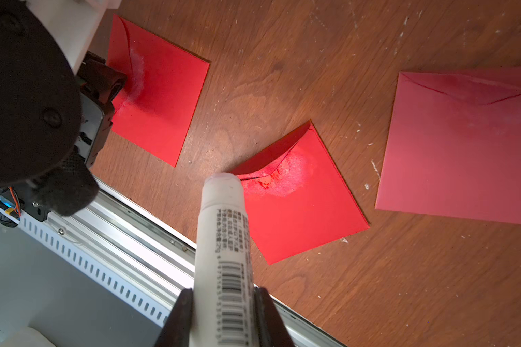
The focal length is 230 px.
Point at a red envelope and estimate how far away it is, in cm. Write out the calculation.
Pixel: (475, 149)
Edge pixels: (466, 217), (482, 69)
Span in pixels = √((482 − 466)² + (217 − 69)²) = 149 px
Physical span ≈ 10.7 cm
Distance = focal length × physical span ÷ span in pixels = 230 × 10.7 ÷ 149 = 16.5 cm
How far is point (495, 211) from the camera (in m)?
0.18
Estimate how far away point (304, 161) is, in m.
0.21
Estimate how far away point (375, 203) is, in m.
0.20
